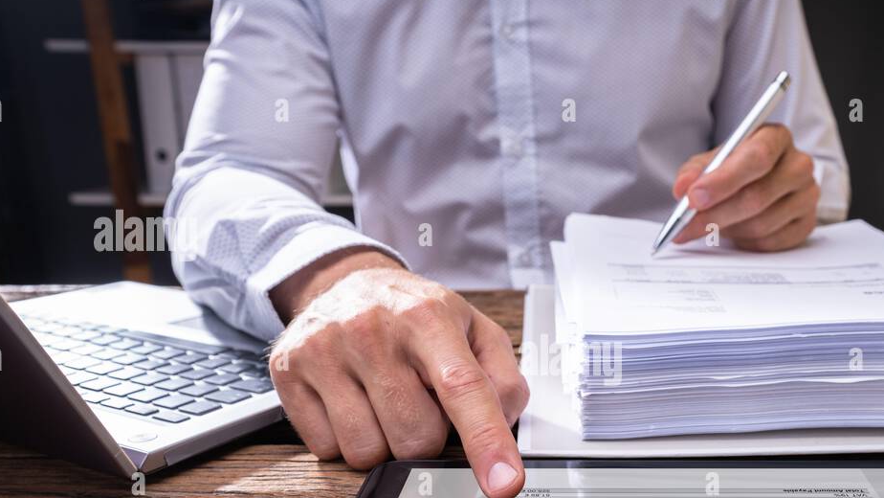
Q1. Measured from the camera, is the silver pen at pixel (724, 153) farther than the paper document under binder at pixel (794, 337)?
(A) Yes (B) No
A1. (A)

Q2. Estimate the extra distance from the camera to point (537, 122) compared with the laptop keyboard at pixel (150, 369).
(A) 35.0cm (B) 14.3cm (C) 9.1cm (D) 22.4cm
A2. (A)

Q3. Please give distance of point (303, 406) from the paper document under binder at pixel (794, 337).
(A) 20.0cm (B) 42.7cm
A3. (A)

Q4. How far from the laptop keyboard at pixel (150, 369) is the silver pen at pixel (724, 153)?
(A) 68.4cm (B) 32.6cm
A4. (B)

